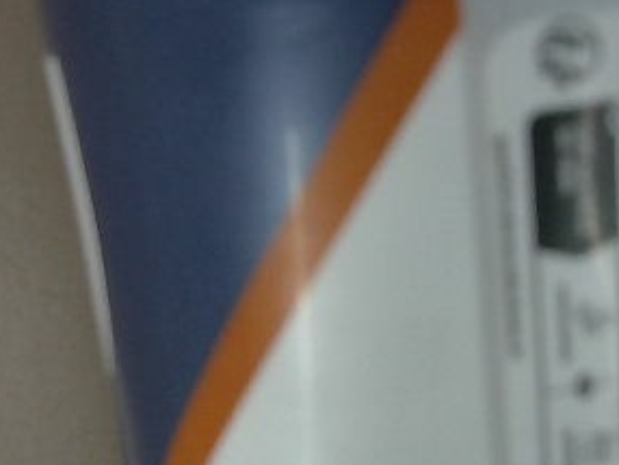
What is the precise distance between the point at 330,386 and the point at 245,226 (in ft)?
0.04

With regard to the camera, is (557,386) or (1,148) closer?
(557,386)

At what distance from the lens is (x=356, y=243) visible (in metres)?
0.06

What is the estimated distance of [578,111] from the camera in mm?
61

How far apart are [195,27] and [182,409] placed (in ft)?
0.09

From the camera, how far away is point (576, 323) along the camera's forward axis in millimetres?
64

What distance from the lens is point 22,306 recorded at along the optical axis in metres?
0.15

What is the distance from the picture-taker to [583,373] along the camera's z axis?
0.07 m

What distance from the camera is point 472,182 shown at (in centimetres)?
6.1

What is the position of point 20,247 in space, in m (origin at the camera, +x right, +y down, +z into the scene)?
(-0.042, 0.002, 0.151)

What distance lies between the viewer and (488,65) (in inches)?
2.34

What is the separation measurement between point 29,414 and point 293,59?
11.2 centimetres

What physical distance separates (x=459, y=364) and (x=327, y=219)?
13 millimetres

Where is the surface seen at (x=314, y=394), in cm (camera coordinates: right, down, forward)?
(0.0, 1.1, 6.8)

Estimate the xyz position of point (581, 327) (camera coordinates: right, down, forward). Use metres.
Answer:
(0.018, 0.006, 0.064)

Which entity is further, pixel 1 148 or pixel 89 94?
pixel 1 148

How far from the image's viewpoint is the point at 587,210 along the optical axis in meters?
0.06

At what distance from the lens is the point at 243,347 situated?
0.227 ft
